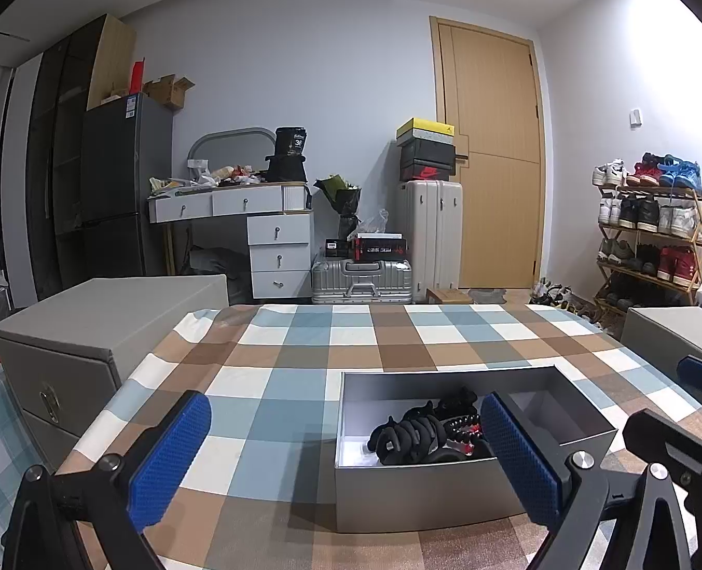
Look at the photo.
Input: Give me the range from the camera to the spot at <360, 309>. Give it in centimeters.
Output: Approximately 55.0 cm
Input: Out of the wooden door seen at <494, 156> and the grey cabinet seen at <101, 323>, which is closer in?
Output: The grey cabinet
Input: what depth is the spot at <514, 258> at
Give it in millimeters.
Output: Approximately 2221 mm
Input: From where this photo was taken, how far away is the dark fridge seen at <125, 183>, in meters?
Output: Approximately 1.475 m
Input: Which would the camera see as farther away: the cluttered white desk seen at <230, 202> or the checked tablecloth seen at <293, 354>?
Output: The cluttered white desk
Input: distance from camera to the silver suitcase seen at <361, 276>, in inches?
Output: Approximately 58.0 in
